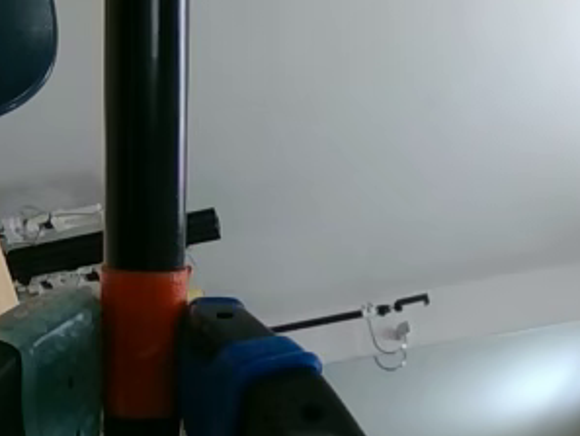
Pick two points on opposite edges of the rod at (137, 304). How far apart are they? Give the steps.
Physical size ≈ 1.3 cm
Endpoints: (102, 304), (184, 305)
Size in pixels = √((184 − 102)² + (305 − 304)²) = 82 px
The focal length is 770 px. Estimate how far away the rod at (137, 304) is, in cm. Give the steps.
Distance from the camera = focal length × physical size / size in pixels = 770 × 1.3 / 82 = 12.2 cm
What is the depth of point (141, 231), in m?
0.12
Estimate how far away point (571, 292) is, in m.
2.65
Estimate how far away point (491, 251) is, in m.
2.55
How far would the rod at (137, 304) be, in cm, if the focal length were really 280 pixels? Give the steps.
Distance from the camera = focal length × physical size / size in pixels = 280 × 1.3 / 82 = 4.4 cm
